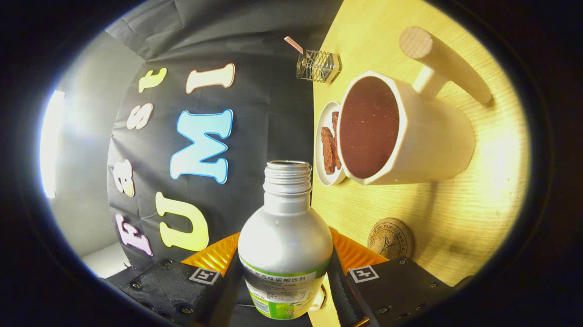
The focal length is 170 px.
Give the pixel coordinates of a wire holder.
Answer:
[317, 66]

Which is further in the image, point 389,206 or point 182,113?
point 182,113

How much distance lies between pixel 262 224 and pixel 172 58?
1238 mm

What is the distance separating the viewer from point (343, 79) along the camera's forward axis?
0.34 meters

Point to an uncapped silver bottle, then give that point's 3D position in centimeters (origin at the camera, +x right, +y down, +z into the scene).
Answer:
[285,229], at (-0.3, 4.3, 8.8)

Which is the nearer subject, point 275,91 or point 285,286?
point 285,286

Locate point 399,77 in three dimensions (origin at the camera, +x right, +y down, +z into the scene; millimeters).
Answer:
(145, -131, 158)

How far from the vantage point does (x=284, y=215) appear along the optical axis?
93 mm

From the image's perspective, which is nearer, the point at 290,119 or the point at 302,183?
the point at 302,183

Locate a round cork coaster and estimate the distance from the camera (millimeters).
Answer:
(391,238), 159 millimeters

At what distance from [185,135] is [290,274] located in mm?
747

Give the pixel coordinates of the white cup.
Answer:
(423, 137)

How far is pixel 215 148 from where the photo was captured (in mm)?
624

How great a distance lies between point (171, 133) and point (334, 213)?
0.75m

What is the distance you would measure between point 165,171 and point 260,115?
51.9cm

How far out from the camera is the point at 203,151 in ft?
2.03

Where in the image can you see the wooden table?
(464, 214)

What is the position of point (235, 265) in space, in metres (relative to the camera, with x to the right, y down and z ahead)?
(-0.036, 0.077, 0.086)

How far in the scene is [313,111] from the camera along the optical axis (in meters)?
0.66

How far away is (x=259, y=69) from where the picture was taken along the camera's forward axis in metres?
0.67

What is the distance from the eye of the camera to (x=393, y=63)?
0.531 ft

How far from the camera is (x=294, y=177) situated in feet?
0.30
